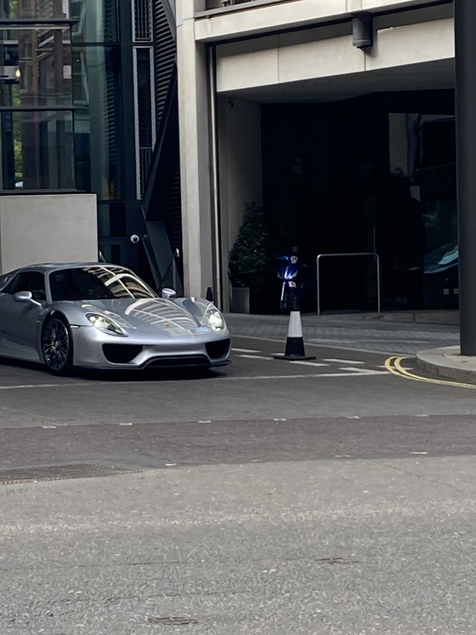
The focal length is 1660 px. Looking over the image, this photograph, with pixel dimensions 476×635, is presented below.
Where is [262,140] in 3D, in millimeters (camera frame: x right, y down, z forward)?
(519, -3854, 36382)

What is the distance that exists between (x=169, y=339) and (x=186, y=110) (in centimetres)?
1764

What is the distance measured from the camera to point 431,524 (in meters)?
8.75

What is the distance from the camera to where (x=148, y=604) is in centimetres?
679

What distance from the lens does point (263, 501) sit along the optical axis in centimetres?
960

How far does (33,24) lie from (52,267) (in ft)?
93.9

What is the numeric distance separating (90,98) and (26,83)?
221 centimetres

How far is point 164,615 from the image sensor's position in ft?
21.6

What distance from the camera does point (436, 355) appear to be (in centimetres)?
1946

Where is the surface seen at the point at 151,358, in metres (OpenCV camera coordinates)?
(-0.91, 0.43, 17.44)

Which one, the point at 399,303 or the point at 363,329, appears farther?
the point at 399,303

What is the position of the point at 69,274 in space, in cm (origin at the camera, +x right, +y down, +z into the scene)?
(-192, -49, 1882)

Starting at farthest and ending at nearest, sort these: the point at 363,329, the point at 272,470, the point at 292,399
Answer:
the point at 363,329, the point at 292,399, the point at 272,470

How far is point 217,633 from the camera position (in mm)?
6254

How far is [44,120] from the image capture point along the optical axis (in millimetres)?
46530

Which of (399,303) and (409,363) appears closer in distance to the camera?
(409,363)

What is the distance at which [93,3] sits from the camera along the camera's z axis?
4809 centimetres

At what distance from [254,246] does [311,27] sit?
4.95 metres

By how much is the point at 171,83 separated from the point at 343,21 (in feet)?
31.3

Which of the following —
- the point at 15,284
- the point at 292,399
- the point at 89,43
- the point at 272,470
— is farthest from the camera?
the point at 89,43

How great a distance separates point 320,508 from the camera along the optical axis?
934cm

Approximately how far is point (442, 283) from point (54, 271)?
1790 centimetres
